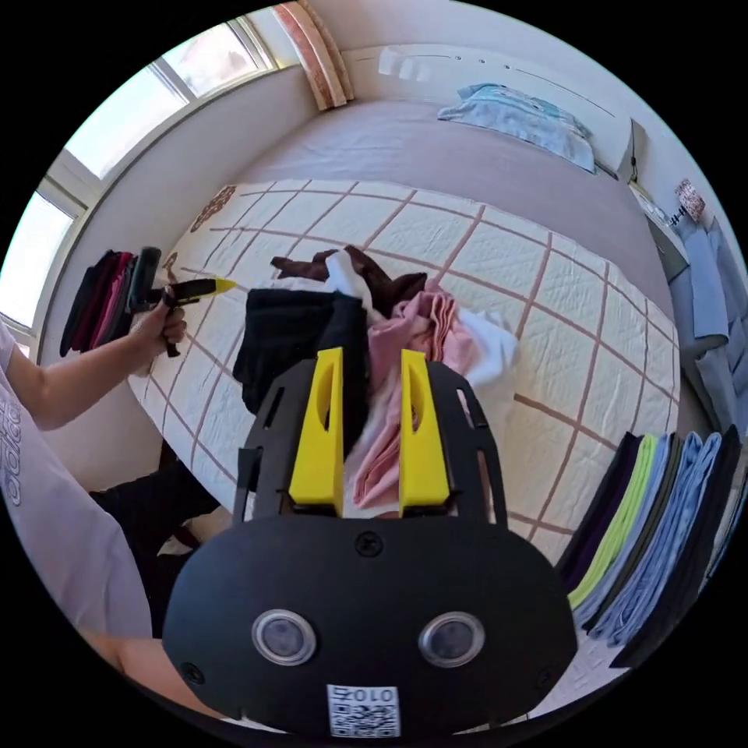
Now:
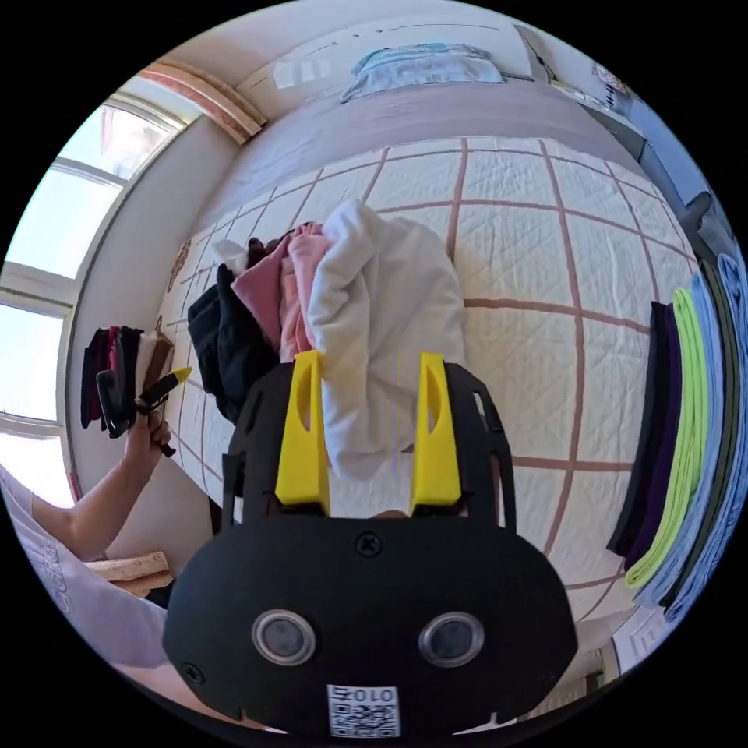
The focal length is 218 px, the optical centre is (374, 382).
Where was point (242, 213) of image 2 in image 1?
[310, 189]
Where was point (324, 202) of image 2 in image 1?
[413, 233]
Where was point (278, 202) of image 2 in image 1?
[358, 200]
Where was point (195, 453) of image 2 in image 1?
[190, 427]
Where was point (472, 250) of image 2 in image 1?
[528, 354]
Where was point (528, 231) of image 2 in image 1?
[569, 351]
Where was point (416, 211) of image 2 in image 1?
[497, 294]
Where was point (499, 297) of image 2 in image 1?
[534, 398]
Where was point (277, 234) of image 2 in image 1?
[356, 239]
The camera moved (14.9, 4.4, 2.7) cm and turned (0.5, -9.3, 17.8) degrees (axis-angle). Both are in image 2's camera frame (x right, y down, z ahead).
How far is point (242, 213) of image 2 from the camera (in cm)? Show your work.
Same point in image 1: (310, 189)
Lens distortion: too large to triangulate
Estimated depth ≈ 49.9 cm
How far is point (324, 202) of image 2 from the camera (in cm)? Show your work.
Same point in image 1: (413, 233)
Lens distortion: too large to triangulate
Estimated depth ≈ 35.7 cm
